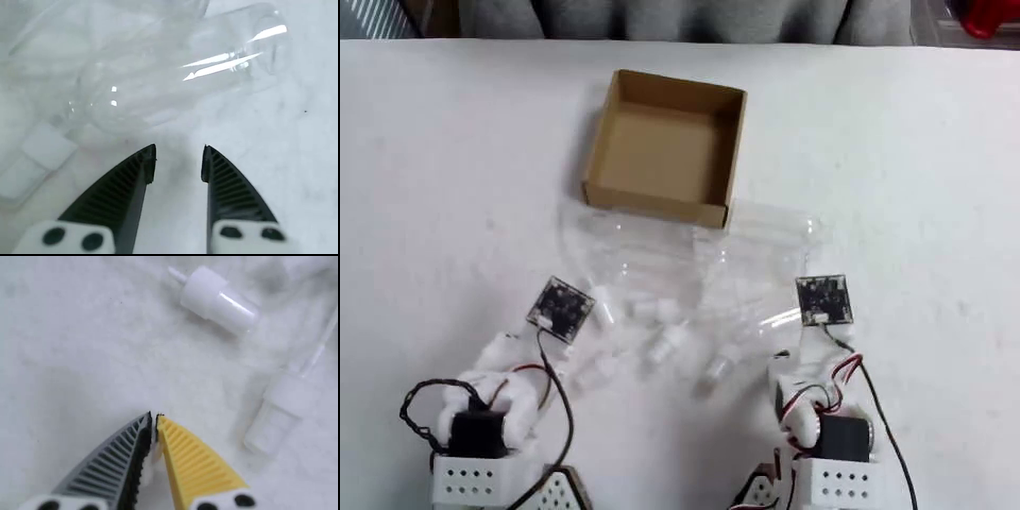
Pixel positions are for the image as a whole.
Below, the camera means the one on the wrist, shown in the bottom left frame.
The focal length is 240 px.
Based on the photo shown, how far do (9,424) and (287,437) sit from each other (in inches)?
7.33

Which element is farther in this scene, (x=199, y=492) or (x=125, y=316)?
(x=125, y=316)

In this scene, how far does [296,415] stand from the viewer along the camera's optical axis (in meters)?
0.122

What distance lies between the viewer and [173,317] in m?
0.146

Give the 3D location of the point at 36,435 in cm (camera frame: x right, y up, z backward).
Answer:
(-9.4, -3.6, -16.8)

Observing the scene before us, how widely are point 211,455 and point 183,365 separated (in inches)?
2.35

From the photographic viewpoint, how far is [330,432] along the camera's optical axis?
0.390 feet

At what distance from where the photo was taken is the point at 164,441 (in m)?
0.115

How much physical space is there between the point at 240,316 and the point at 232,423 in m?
0.057

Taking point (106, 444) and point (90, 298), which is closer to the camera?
point (106, 444)

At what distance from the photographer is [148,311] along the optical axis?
0.151m

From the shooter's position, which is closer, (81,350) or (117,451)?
(117,451)

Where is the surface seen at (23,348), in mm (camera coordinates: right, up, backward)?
(-109, 26, -178)

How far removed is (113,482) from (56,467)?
99 millimetres

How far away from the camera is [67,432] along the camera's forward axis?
0.161m

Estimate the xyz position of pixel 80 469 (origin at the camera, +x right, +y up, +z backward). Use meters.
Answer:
(-0.033, -0.031, -0.088)

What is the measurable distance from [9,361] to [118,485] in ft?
0.500

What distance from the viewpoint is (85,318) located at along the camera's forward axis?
16.4 centimetres

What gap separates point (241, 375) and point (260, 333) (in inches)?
0.98

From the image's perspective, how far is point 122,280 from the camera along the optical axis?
0.158 m

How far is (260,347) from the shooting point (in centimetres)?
13.1
